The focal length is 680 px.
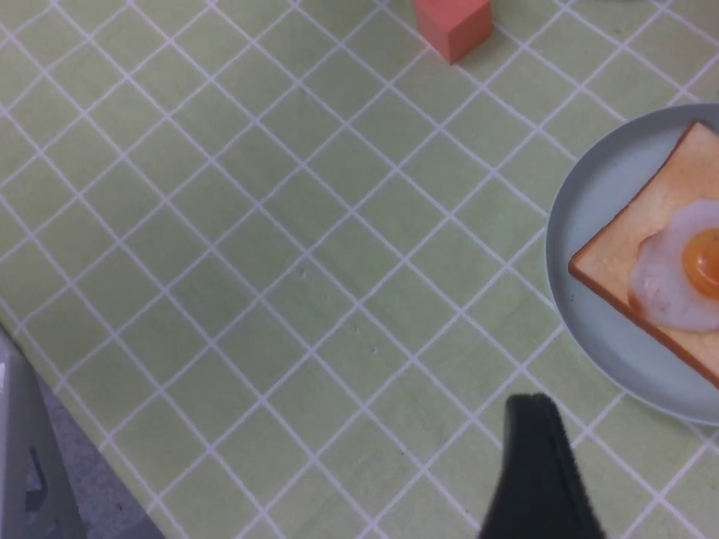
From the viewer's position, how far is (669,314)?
0.34 metres

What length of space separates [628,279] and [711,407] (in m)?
0.08

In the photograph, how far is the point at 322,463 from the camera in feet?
1.27

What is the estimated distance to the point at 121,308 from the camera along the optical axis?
0.44 m

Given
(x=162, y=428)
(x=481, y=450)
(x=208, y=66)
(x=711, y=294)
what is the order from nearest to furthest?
(x=711, y=294), (x=481, y=450), (x=162, y=428), (x=208, y=66)

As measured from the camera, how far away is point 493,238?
41.2 cm

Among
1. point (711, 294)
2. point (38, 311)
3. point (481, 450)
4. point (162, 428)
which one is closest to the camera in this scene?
point (711, 294)

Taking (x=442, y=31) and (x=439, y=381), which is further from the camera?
(x=442, y=31)

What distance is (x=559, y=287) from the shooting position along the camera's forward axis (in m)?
0.38

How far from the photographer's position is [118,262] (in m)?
0.46

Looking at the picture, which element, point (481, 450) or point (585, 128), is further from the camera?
point (585, 128)

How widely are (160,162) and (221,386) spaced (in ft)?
0.54

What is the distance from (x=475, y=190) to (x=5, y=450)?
33.0cm

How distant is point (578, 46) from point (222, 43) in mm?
249

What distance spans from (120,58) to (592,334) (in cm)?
38.5

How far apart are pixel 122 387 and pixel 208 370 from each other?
2.15 inches

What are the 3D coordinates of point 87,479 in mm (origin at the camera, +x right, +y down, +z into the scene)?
(-175, 136, 450)

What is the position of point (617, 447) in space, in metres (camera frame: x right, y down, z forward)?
(0.140, 0.096, 0.360)

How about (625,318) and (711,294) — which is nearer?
(711,294)

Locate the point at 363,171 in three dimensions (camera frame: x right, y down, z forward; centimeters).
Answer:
(0.3, -6.4, 44.5)

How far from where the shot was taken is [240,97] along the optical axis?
482 millimetres

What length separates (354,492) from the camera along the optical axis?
37.8 cm

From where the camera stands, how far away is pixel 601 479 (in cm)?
35.6
